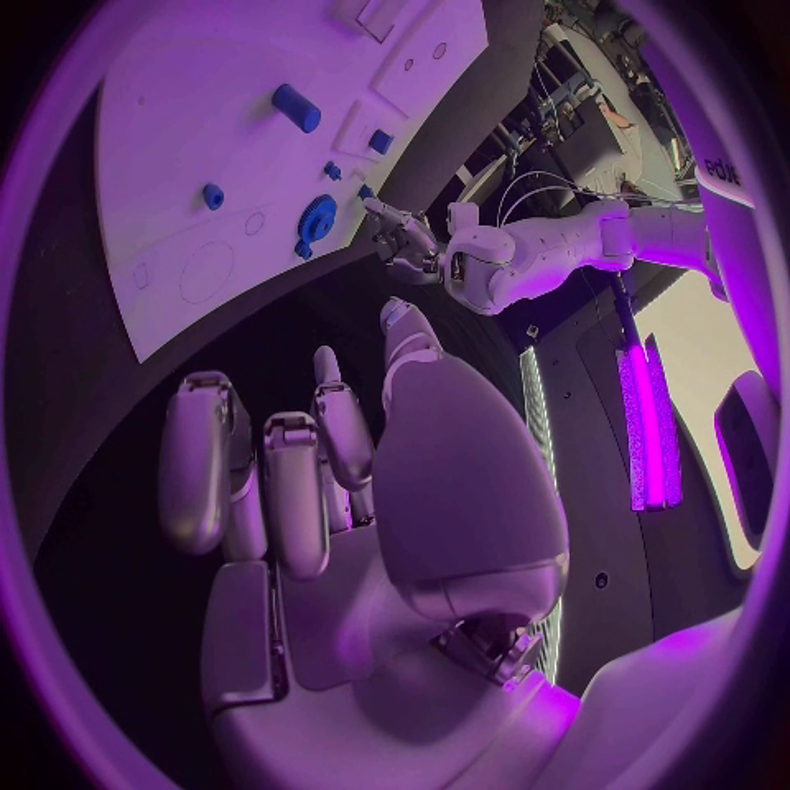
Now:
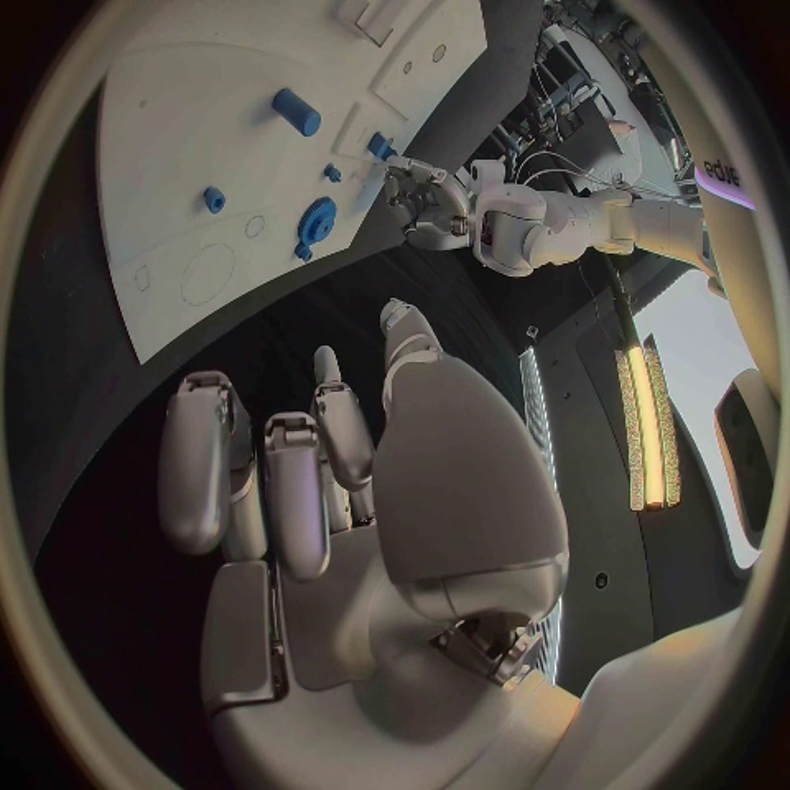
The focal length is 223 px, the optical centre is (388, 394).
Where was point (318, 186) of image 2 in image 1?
[318, 184]
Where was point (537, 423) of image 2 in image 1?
[537, 421]
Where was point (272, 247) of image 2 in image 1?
[271, 245]
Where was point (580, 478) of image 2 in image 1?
[580, 477]
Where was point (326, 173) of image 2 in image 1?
[326, 171]
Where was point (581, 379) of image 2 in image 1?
[582, 378]
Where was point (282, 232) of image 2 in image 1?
[282, 230]
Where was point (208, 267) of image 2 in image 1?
[207, 265]
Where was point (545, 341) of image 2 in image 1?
[546, 341]
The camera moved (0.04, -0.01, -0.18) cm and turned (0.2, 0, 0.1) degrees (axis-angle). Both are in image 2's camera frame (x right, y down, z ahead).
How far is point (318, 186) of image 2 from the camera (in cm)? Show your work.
Same point in image 1: (318, 184)
Lens distortion: too large to triangulate
Estimated depth ≈ 21.1 cm
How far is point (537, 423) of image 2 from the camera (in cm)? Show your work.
Same point in image 1: (537, 421)
Lens distortion: too large to triangulate
Estimated depth ≈ 173.6 cm
